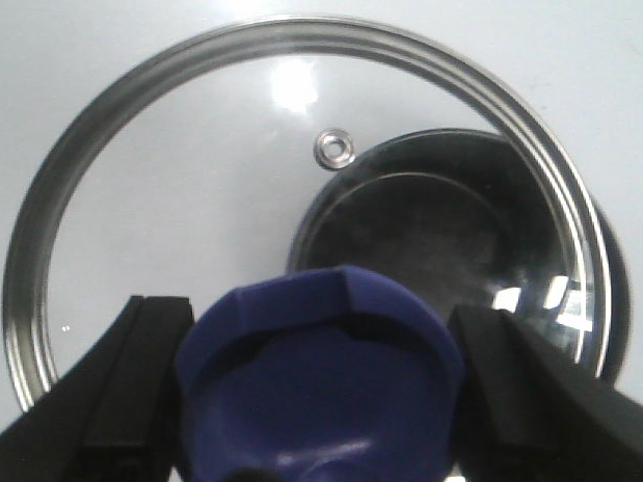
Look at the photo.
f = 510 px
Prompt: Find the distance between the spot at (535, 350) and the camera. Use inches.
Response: 4

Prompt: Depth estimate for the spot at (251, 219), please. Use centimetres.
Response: 33

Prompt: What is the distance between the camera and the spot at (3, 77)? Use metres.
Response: 0.32

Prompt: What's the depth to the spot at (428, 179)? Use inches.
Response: 13

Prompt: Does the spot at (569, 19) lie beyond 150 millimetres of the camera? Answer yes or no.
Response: yes

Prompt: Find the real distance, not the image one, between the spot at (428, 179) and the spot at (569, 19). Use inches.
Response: 6

